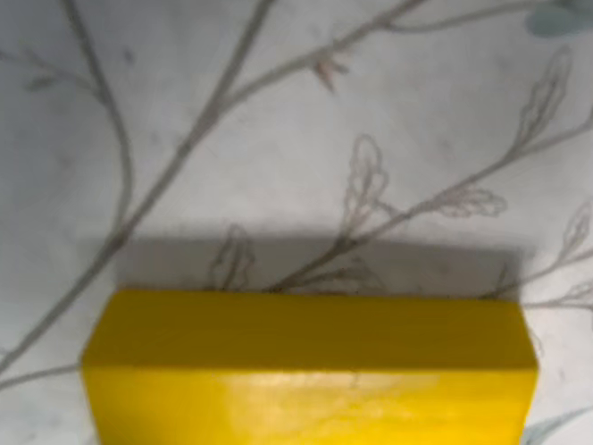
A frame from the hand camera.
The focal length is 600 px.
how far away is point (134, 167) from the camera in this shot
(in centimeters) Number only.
8.5
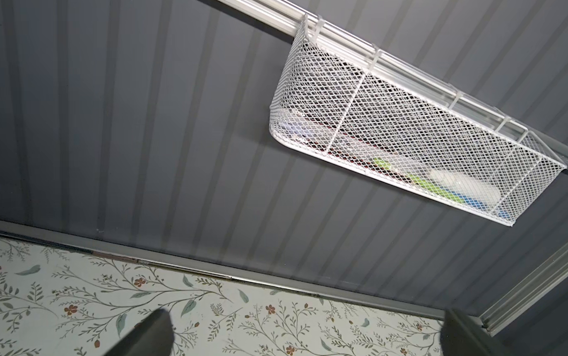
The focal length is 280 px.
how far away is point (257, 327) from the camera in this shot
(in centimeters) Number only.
52.0
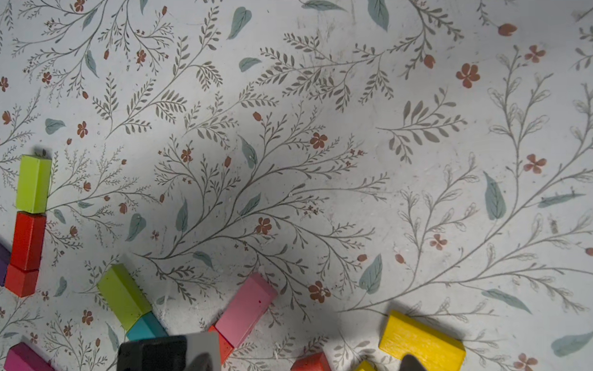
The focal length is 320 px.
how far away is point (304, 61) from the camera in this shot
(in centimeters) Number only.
29.1
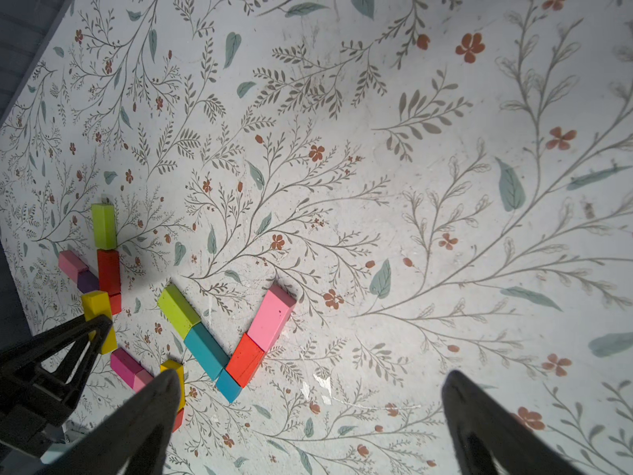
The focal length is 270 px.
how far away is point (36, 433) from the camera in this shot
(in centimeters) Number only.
21.4
